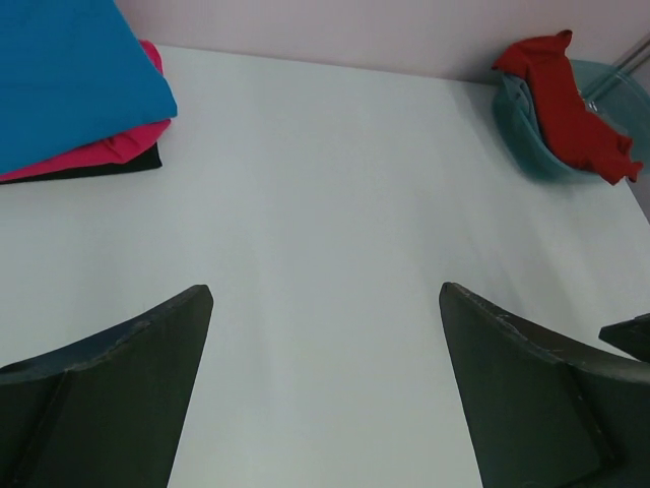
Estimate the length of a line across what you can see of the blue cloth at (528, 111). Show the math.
True size ≈ 11.0 cm
Edges: (509, 74), (541, 137)
Size in pixels = √((541 - 509)² + (137 - 74)²) = 71 px
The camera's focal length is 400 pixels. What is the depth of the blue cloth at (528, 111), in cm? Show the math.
Distance = focal length · true size / size in pixels = 400 · 11.0 / 71 = 62.0 cm
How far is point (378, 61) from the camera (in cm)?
65.9
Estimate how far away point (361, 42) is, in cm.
61.5
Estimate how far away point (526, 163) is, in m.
0.669
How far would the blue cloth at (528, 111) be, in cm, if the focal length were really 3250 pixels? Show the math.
Distance = focal length · true size / size in pixels = 3250 · 11.0 / 71 = 503.5 cm
